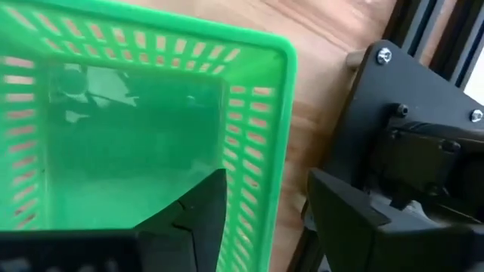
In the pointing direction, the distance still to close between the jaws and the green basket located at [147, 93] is 37 millimeters.
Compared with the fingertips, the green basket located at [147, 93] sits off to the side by 64 millimeters left.
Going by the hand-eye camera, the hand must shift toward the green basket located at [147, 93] up.
